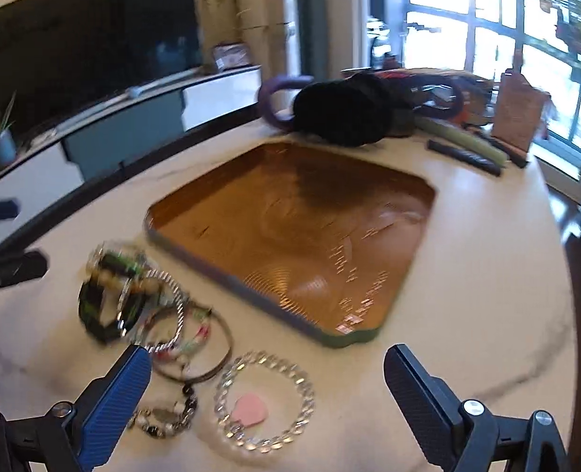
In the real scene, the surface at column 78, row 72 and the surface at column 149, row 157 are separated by 583mm, point to point.
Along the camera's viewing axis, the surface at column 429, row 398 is 71mm out.
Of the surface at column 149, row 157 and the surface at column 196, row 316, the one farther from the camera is the surface at column 149, row 157.
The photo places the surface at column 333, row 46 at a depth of 1809mm.
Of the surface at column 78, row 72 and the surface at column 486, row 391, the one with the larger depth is the surface at column 78, row 72.
